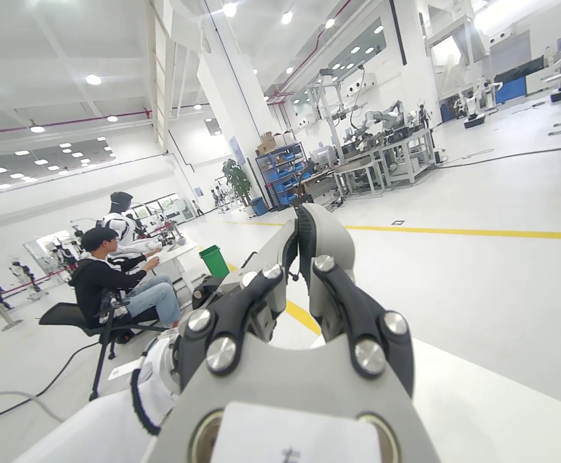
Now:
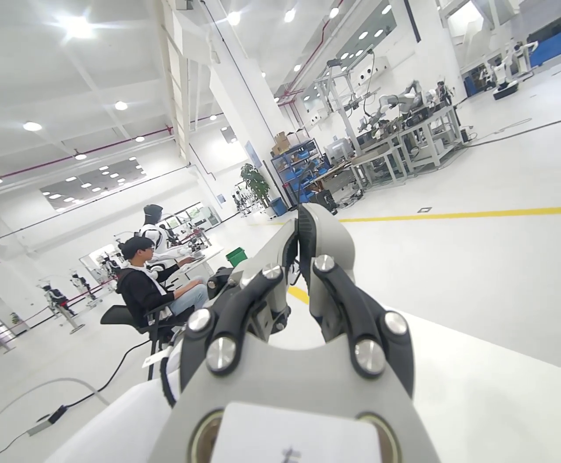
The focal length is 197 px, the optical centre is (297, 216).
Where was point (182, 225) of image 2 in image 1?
[152, 216]
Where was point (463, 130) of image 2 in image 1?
[436, 152]
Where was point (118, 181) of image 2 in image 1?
[81, 161]
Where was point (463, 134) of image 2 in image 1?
[436, 156]
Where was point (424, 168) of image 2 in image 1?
[400, 183]
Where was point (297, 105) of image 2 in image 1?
[286, 107]
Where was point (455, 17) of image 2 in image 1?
[437, 48]
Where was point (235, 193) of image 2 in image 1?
[214, 187]
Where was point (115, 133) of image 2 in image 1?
[84, 109]
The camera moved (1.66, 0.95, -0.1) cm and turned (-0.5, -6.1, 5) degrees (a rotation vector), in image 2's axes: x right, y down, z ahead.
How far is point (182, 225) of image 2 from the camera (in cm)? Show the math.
Match in image 1: (152, 216)
Lens distortion: small
Without the rotation = (152, 216) rotated by (0.5, 6.1, -5) degrees = (183, 225)
Shift in x = 183 − 182 = 1 px, too small to triangulate
Depth by eye ≈ 581.8 cm
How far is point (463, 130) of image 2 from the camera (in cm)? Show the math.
Match in image 1: (436, 152)
Lens distortion: small
Without the rotation = (436, 152) rotated by (0.5, 6.1, -5) degrees = (464, 131)
Shift in x = 464 − 463 = 1 px, too small to triangulate
Depth by eye ≈ 359.2 cm
